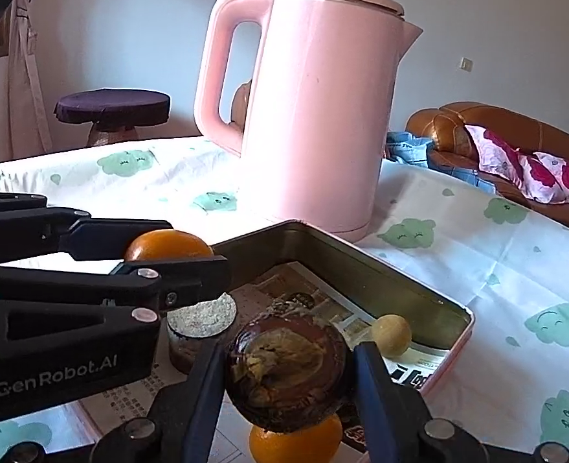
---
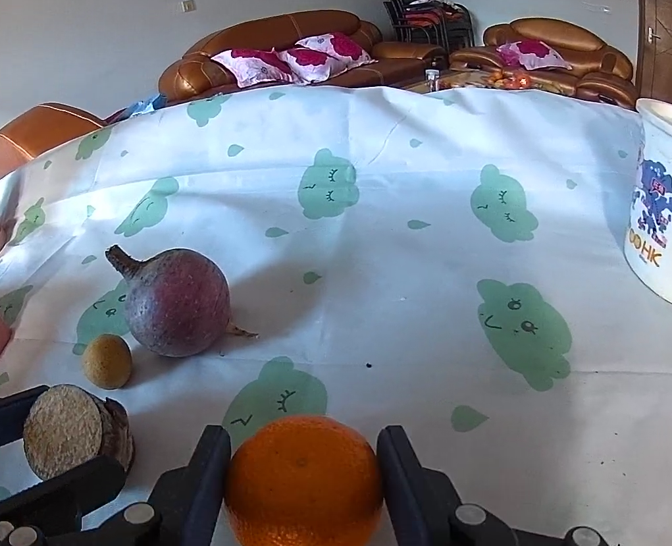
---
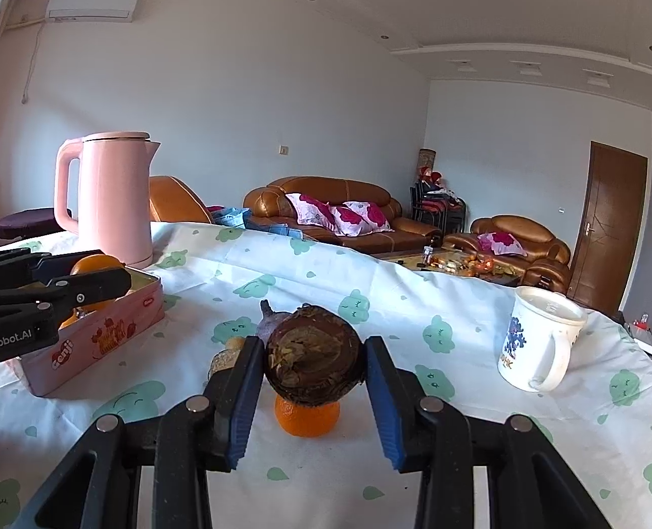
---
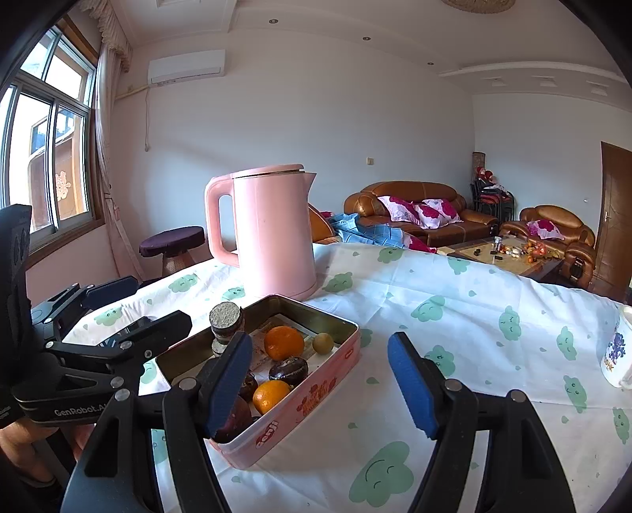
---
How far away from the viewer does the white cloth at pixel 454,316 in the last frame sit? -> About 334mm.
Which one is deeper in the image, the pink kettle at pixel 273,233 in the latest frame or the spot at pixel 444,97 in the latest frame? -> The spot at pixel 444,97 in the latest frame.
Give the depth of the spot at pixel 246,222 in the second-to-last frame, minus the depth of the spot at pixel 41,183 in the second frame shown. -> 1213mm.
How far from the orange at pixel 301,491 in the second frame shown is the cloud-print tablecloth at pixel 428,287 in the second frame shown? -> About 129mm.
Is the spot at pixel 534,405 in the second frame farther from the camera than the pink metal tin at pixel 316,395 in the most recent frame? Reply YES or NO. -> NO.
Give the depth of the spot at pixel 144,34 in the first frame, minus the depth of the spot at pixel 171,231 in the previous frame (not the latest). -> 1533mm.
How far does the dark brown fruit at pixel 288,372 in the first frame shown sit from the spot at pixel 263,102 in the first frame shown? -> About 288mm.
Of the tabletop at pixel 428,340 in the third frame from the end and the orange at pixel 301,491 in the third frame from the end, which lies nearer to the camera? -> The orange.
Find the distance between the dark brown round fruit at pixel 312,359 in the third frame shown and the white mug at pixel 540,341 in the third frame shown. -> About 276mm.
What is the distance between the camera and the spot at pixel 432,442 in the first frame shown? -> About 69mm.
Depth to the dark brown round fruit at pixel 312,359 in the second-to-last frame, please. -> About 105mm.
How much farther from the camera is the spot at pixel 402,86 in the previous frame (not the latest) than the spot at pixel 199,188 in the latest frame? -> 1760mm.
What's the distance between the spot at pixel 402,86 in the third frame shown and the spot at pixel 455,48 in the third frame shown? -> About 1068mm.
